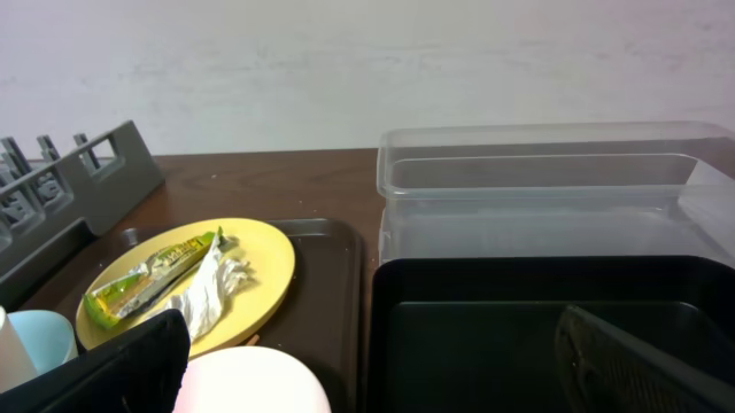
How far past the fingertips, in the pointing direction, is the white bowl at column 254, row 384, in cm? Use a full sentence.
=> In the pointing direction, the distance still to close between the jaws and the white bowl at column 254, row 384 is 9.3 cm.
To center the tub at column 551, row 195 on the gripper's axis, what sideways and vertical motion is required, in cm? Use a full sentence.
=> The in-plane displacement from the gripper axis to the tub at column 551, row 195 amounts to 14.1 cm to the right and 4.0 cm down.
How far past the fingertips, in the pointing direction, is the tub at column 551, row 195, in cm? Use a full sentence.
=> In the pointing direction, the distance still to close between the jaws and the tub at column 551, row 195 is 18.9 cm.
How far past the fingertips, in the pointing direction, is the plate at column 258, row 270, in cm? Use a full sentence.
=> In the pointing direction, the distance still to close between the jaws and the plate at column 258, row 270 is 22.9 cm.
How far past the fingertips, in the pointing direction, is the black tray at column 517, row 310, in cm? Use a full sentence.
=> In the pointing direction, the distance still to close between the jaws and the black tray at column 517, row 310 is 16.9 cm.
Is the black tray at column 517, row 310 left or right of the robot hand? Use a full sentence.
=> To bring the tool in line with the black tray at column 517, row 310, nudge it right.
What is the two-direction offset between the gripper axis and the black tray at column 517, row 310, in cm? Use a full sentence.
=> Aligning the claw with the black tray at column 517, row 310 in gripper coordinates takes 12.4 cm to the right and 13.3 cm down.
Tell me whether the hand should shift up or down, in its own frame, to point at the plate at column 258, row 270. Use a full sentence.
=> In the end effector's frame, pointing straight at the plate at column 258, row 270 requires the gripper to move down.
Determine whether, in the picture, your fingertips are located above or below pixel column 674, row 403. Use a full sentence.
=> In the picture, the fingertips are above pixel column 674, row 403.
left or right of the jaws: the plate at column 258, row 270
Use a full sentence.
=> For alignment with the plate at column 258, row 270, the direction of travel is left.
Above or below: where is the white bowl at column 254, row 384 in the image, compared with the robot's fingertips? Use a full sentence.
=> The white bowl at column 254, row 384 appears below the robot's fingertips in the image.
